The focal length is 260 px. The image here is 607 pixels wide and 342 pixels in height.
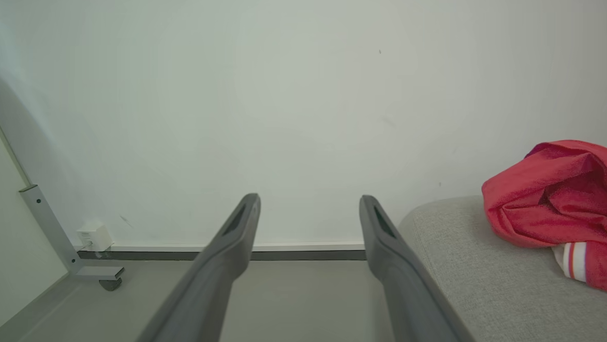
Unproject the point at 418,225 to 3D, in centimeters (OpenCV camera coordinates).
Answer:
(18.9, 9.0, 40.8)

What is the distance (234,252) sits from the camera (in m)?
0.08

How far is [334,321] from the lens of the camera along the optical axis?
615 millimetres

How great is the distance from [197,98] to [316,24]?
0.35 metres

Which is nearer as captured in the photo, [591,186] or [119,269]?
[591,186]

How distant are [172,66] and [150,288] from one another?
2.254 feet

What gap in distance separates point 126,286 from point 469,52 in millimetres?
1186

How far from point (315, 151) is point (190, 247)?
0.57 meters

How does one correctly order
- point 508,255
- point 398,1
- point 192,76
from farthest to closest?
point 192,76
point 398,1
point 508,255

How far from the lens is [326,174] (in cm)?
70.6

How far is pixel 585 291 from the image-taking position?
0.699ft

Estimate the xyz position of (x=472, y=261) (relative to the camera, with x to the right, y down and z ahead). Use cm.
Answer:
(20.8, 11.1, 29.6)

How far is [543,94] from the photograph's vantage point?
0.54 metres

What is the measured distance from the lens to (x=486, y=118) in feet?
1.91

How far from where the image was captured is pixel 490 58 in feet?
1.76

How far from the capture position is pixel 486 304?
9.59 inches

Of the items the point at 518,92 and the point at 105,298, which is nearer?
the point at 518,92
